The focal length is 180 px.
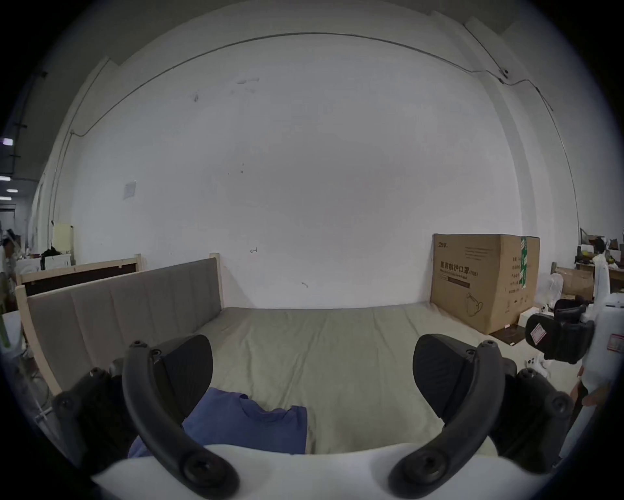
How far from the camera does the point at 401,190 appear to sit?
1122 millimetres

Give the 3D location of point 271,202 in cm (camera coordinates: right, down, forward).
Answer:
(-26.3, -30.7, 113.9)

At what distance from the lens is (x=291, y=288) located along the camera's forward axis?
1.17m

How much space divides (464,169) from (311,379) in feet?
5.71

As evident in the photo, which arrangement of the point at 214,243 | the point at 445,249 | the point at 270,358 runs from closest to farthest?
the point at 270,358
the point at 445,249
the point at 214,243

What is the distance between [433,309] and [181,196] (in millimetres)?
1948

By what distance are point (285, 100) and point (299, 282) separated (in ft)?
4.42

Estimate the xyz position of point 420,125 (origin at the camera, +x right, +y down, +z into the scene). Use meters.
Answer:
(0.848, -0.981, 1.065)

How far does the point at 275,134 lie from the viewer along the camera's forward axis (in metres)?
1.10

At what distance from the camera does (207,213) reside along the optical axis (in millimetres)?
1145

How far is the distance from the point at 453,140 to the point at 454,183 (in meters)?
0.40

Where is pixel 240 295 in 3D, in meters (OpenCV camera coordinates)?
(-0.488, 0.300, 1.179)

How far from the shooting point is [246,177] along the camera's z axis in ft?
3.70

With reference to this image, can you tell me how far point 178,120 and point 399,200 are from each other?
1955 millimetres

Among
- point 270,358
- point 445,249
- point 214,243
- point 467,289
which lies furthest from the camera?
point 214,243

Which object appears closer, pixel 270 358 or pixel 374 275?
pixel 270 358

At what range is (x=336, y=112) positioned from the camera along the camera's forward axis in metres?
1.08

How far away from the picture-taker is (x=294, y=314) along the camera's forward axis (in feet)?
3.50

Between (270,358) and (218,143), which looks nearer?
(270,358)

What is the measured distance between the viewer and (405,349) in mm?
633

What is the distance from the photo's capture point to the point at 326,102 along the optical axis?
1.08 m

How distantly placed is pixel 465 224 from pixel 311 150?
4.218ft
